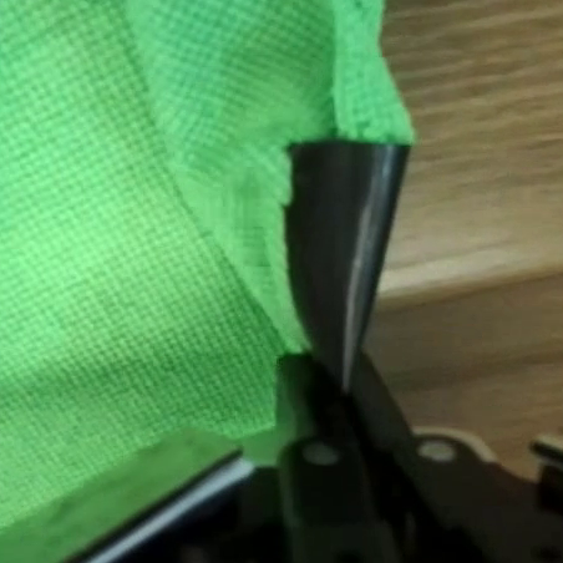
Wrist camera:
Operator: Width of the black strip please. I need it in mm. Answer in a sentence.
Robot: That'd be about 14 mm.
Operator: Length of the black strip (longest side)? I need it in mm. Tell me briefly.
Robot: 34 mm, roughly.
